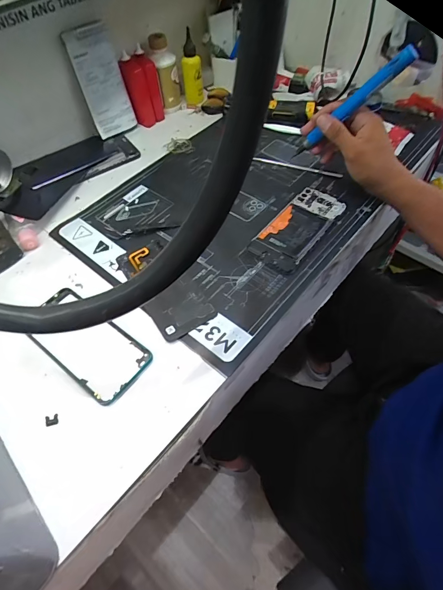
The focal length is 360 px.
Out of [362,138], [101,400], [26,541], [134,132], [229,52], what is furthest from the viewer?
[229,52]

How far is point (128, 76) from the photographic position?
585 mm

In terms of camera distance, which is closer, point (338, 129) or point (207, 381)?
point (207, 381)

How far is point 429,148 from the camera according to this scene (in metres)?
0.581

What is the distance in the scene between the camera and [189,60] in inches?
24.55

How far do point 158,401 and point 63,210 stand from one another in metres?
0.337

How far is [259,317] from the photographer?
41.3cm

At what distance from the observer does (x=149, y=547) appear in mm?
931

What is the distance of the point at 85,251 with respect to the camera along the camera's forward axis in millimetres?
487

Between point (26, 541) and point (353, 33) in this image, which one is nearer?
point (26, 541)

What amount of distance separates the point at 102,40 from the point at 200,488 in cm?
104.0

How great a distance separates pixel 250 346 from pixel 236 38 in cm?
63.3

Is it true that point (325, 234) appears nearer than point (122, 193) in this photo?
Yes

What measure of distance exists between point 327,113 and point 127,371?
41.5cm

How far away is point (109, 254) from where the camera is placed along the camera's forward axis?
18.89 inches

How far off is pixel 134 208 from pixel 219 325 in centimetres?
24.1

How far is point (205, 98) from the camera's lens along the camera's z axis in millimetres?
684

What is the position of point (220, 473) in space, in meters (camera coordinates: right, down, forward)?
(-0.002, 0.505, 1.007)

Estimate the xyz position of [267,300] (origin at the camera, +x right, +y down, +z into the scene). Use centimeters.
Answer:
(5.6, 0.6, 43.0)

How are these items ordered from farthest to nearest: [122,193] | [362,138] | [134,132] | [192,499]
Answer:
[192,499] > [134,132] > [122,193] > [362,138]

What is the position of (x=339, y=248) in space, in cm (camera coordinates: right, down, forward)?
(15.6, -6.1, 47.2)

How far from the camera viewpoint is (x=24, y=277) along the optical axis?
0.472 meters

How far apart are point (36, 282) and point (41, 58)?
1.072 feet
